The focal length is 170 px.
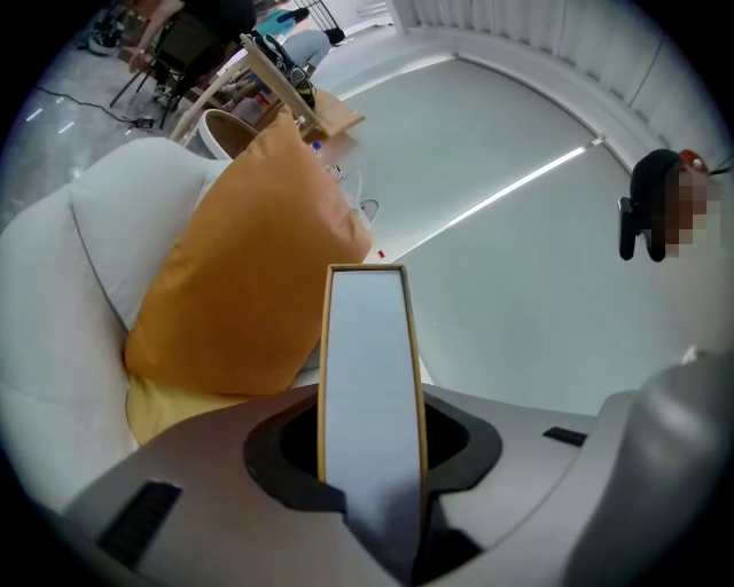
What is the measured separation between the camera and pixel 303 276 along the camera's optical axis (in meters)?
0.298

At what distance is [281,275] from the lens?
0.264 metres

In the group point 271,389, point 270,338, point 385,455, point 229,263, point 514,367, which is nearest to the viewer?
point 385,455

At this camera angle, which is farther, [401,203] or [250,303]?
[401,203]

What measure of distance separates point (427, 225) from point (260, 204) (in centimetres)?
85.0

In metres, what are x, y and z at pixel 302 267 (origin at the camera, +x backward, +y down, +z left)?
(-0.289, -0.046, 0.116)

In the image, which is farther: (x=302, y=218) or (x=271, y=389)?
(x=271, y=389)

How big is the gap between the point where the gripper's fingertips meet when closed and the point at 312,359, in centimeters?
44.4

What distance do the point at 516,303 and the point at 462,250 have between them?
352mm

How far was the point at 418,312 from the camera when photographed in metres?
0.793

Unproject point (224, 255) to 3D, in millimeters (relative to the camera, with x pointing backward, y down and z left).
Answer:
(-187, -51, 190)

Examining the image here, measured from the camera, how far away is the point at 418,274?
814mm

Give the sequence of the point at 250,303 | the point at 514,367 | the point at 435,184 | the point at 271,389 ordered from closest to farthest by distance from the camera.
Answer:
the point at 250,303 < the point at 271,389 < the point at 514,367 < the point at 435,184

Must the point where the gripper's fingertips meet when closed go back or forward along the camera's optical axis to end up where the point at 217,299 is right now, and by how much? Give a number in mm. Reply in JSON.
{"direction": "forward", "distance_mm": 88}

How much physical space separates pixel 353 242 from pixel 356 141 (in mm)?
1213

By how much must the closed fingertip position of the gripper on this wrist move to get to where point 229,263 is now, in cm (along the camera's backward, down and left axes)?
(-8.6, -9.5, 19.5)

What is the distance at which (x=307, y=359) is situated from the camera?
1.574 ft

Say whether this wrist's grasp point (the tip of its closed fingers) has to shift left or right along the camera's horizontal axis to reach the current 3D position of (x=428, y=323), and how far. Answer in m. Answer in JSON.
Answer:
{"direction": "right", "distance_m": 0.266}

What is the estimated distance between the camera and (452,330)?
2.423 feet

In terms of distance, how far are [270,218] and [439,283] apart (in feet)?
2.410

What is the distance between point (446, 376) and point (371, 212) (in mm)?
990

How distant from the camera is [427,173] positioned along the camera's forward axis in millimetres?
870

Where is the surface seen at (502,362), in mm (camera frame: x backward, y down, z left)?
(-648, 314, -609)

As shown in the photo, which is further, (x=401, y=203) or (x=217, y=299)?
(x=401, y=203)

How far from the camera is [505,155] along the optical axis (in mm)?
696

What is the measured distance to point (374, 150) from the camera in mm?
993

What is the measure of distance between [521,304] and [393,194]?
892mm
